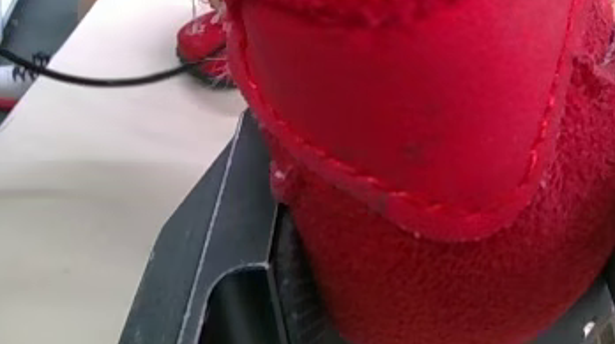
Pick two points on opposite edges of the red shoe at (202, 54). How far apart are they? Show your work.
Physical span ≈ 5.2 cm
Edge pixels: (197, 18), (207, 84)
Apparent span = √((207 - 197)² + (84 - 18)²) = 67 px
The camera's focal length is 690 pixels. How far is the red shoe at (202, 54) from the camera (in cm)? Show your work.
Depth = focal length × physical span / apparent span = 690 × 5.2 / 67 = 53.6 cm
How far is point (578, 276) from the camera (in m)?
0.075
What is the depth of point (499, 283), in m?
0.070
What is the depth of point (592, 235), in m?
0.074
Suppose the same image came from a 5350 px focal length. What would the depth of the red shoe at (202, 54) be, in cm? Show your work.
Depth = focal length × physical span / apparent span = 5350 × 5.2 / 67 = 415.2 cm
